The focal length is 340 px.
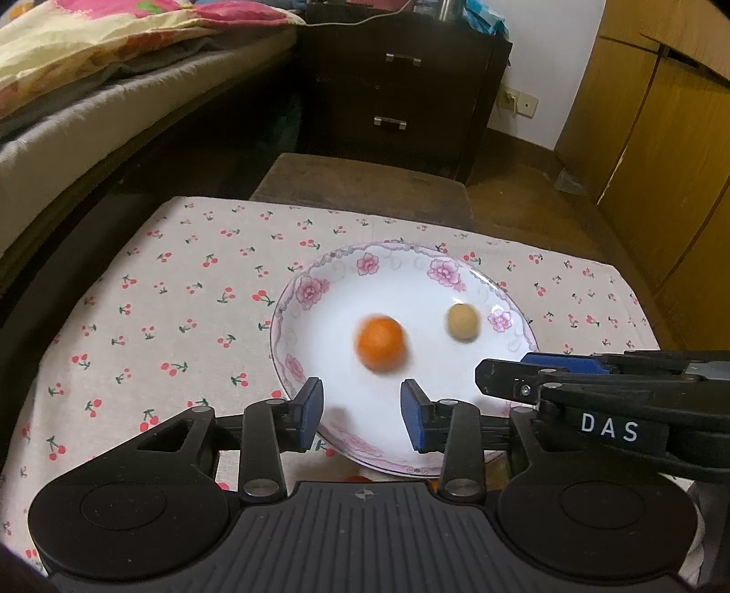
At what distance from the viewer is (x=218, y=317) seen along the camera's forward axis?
0.795ft

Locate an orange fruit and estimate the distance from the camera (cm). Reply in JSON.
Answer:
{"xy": [380, 343], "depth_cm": 21.7}

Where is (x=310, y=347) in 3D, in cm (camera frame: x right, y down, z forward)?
(-3.5, 2.6, 22.4)

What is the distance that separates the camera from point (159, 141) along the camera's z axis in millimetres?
312

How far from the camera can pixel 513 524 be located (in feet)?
0.16

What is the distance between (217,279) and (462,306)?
20.3 centimetres

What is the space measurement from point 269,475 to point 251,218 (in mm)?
306

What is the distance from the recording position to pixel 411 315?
265 millimetres

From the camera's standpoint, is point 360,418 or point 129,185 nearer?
point 360,418

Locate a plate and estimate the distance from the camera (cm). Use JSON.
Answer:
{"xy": [320, 292], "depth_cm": 25.0}

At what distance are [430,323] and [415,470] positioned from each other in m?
0.13

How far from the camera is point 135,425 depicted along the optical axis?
0.17m

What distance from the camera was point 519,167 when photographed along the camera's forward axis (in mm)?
1251

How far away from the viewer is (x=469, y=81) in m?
0.76

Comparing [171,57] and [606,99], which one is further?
[606,99]

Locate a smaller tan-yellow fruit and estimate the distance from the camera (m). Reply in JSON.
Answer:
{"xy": [462, 322], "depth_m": 0.254}

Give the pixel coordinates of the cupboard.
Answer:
[662,151]

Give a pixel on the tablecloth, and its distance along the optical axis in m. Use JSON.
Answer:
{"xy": [183, 292], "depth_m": 0.251}

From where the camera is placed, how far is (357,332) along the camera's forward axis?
24.7 cm

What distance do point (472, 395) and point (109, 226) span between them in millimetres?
351

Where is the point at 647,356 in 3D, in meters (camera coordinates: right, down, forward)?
(0.150, 0.026, 0.133)

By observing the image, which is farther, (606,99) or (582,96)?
(582,96)
